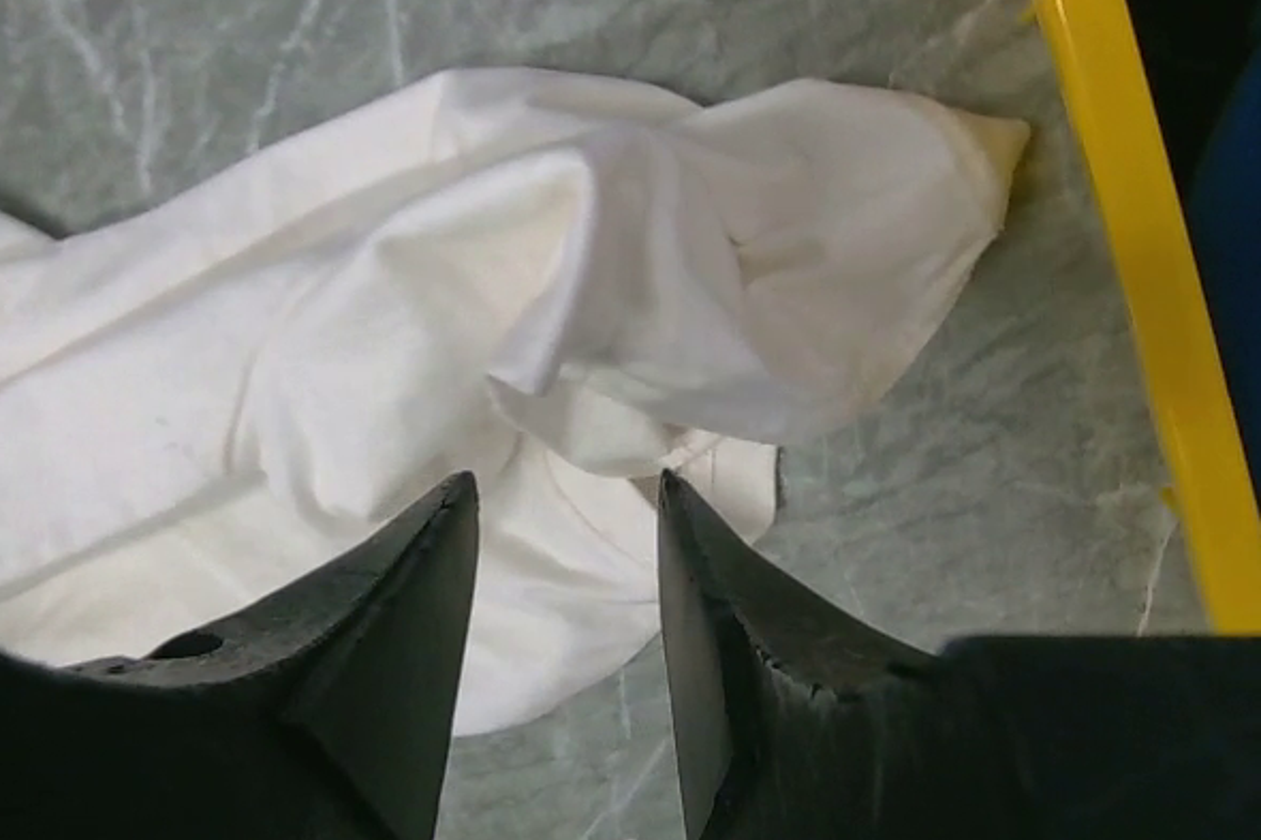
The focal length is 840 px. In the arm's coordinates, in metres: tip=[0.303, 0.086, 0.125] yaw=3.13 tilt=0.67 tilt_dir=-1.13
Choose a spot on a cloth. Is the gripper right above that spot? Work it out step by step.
Cloth: pixel (721, 236)
Where the gripper would land: (644, 416)
Error right in the image ≈ 0.013 m
Error up in the image ≈ 0.040 m
Image right, in the arm's axes = (cos(yaw), sin(yaw)) = (cos(3.13), sin(3.13)) = (-1.000, 0.012)
Image up, in the arm's axes = (-sin(yaw), cos(yaw)) = (-0.012, -1.000)
Move = error right × image right + error up × image up = 0.013 × (-1.000, 0.012) + 0.040 × (-0.012, -1.000) = (-0.013, -0.040) m
New position = tip + move = (0.303, 0.086) + (-0.013, -0.040) = (0.290, 0.046) m
Length of the move = √((-0.013)² + (-0.040)²) = 0.042 m
Lined up (within 0.02 m)? 0.042 ≥ 0.02, so no
